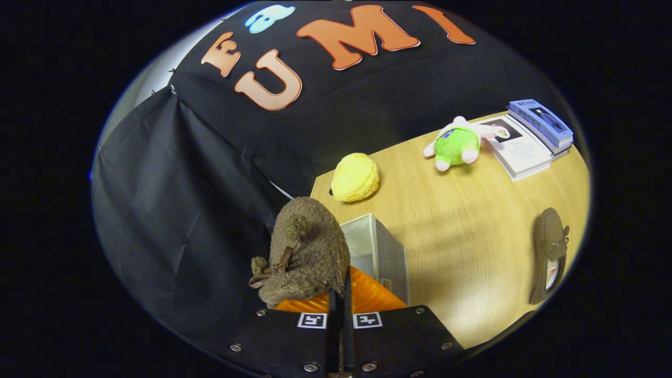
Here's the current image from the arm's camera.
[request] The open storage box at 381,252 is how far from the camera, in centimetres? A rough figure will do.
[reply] 23 centimetres
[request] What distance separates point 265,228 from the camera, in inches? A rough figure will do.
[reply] 32 inches
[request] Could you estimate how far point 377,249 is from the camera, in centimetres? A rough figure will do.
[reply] 22 centimetres
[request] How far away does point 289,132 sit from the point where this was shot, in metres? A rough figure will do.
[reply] 0.74 metres
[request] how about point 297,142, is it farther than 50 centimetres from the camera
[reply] Yes
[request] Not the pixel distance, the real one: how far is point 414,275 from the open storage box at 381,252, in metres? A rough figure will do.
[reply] 0.16 metres
